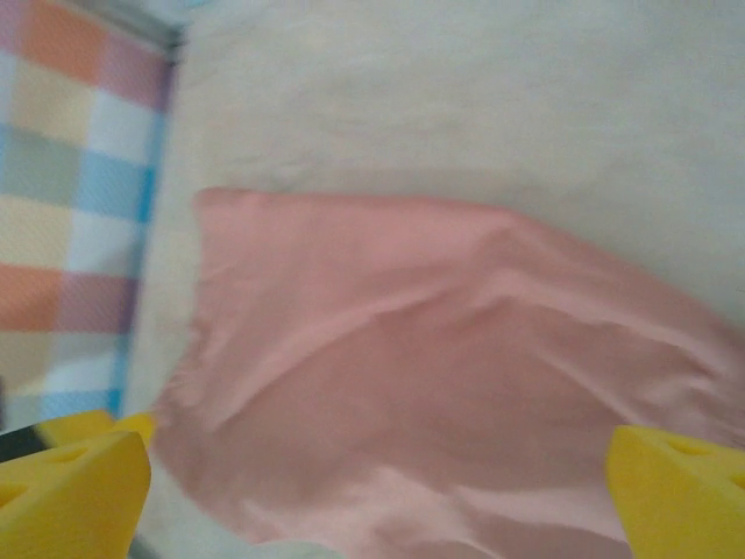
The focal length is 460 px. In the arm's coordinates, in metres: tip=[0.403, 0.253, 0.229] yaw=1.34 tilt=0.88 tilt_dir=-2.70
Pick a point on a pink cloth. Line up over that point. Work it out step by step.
Pink cloth: at (410, 373)
Where the gripper would land: (590, 399)
Offset right in the picture ≈ -0.117 m
Offset up in the picture ≈ 0.016 m
Picture right, in the arm's axes = (cos(yaw), sin(yaw)) = (cos(1.34), sin(1.34)) = (0.229, 0.973)
Picture up, in the arm's axes = (-sin(yaw), cos(yaw)) = (-0.973, 0.229)
Move = offset right × picture right + offset up × picture up = -0.117 × (0.229, 0.973) + 0.016 × (-0.973, 0.229) = (-0.042, -0.110) m
Target = tip + move = (0.403, 0.253) + (-0.042, -0.110) = (0.361, 0.143) m
Distance to move = √((-0.042)² + (-0.110)²) = 0.118 m
Lined up to begin with (within 0.02 m)? 0.118 ≥ 0.02, so no
